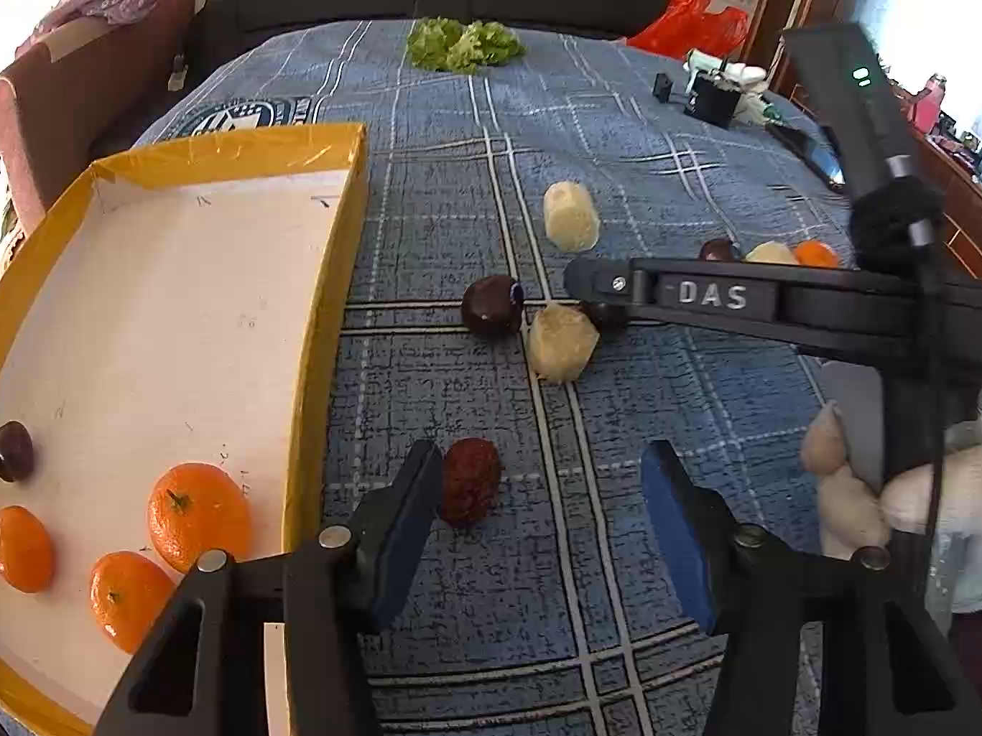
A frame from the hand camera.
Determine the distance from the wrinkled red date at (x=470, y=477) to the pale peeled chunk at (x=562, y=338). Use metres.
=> 0.070 m
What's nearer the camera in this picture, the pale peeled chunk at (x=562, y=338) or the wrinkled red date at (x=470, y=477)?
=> the wrinkled red date
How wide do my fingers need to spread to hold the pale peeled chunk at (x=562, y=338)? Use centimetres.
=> 2.7 cm
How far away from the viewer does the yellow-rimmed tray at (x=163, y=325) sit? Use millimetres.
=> 156 mm
